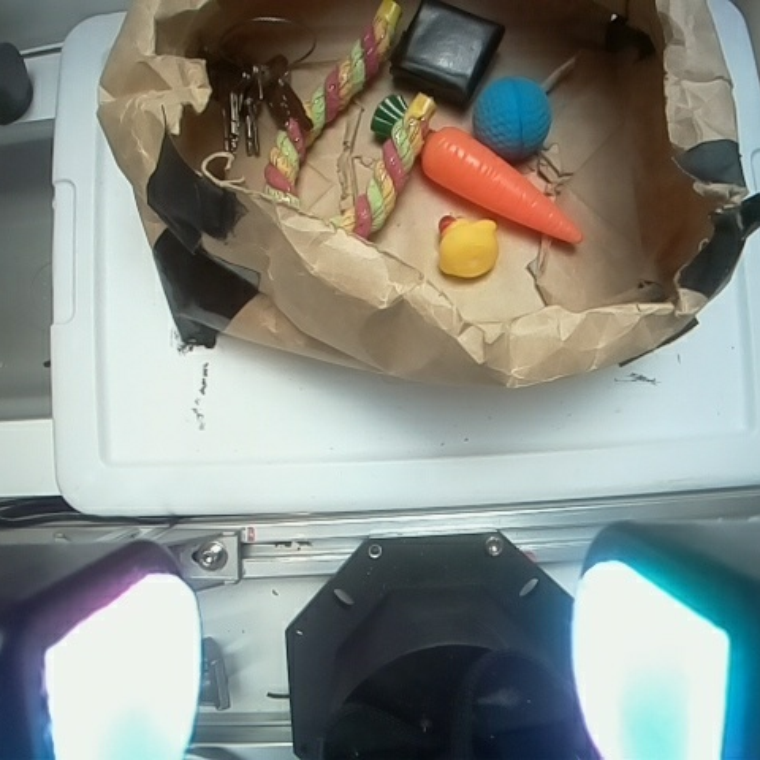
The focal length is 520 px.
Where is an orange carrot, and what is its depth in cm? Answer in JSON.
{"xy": [499, 187], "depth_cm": 27.0}
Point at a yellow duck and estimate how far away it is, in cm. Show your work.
Position in the image: (469, 247)
Edges: (468, 219), (468, 279)
Apparent size = 279 − 219 = 60 px
Real size ≈ 3.1 cm
Depth = focal length × real size / apparent size = 520 × 3.1 / 60 = 26.9 cm
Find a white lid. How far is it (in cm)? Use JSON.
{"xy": [412, 436], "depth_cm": 28.1}
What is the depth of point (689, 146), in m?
0.175
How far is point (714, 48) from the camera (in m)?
0.178
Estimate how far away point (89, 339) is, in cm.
29.0
